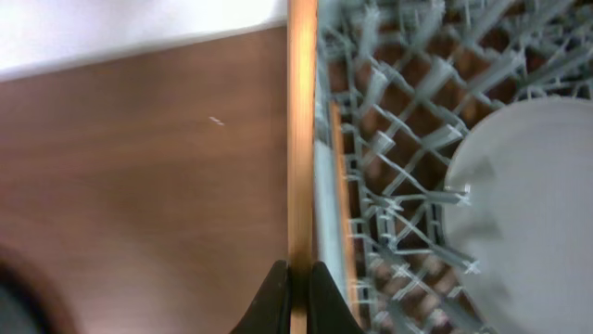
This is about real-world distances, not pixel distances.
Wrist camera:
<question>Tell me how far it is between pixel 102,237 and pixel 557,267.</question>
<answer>The 3D distance between pixel 102,237 and pixel 557,267 comes to 46.9 cm.</answer>
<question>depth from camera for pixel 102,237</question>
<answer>Seen from the camera, pixel 102,237 lies at a depth of 37.7 cm.</answer>
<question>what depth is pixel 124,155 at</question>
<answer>Pixel 124,155 has a depth from the camera of 38.3 cm.</answer>
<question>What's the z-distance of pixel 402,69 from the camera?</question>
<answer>Pixel 402,69 sits 33.2 cm from the camera.</answer>
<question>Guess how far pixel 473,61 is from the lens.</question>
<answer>The distance from the camera to pixel 473,61 comes out to 31.6 cm.</answer>
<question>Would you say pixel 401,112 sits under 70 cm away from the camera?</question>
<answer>yes</answer>
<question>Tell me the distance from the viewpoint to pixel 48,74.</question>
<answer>Pixel 48,74 is at a depth of 40.9 cm.</answer>
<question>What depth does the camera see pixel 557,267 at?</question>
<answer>Pixel 557,267 is at a depth of 22.8 cm.</answer>
